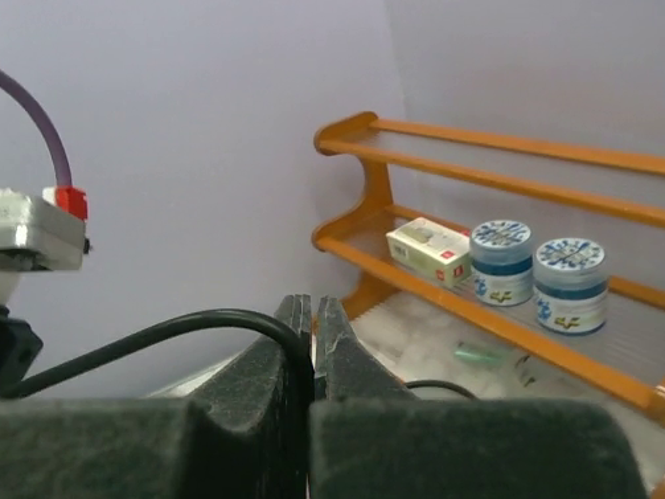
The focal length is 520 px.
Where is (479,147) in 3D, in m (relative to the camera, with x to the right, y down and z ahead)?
(0.167, -0.116, 0.586)

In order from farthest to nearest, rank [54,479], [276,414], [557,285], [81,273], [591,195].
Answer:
[81,273] > [557,285] > [591,195] > [276,414] > [54,479]

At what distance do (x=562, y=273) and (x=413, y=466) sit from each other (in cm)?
46.4

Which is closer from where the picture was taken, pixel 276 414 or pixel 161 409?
pixel 161 409

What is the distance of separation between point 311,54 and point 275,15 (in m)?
0.075

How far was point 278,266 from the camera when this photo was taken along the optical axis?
854 millimetres

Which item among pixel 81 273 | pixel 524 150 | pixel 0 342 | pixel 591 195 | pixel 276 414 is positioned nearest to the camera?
pixel 276 414

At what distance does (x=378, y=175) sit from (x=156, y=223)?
0.332 meters

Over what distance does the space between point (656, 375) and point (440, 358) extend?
1.023 feet

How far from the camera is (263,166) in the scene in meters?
0.785

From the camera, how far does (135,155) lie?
70.4cm

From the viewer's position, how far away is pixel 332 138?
71.2cm

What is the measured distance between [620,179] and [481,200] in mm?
298

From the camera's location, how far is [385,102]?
83.6 cm

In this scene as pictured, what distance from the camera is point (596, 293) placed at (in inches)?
17.79

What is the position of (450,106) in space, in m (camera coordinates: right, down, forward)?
(0.167, -0.203, 0.730)

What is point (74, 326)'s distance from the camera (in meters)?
0.749

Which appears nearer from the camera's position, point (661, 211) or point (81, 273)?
point (661, 211)

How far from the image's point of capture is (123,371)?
802 millimetres

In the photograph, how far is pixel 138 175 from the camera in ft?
2.345

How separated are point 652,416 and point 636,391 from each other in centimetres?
2.1

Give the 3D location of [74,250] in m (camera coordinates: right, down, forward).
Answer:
(-0.122, 0.001, 0.246)
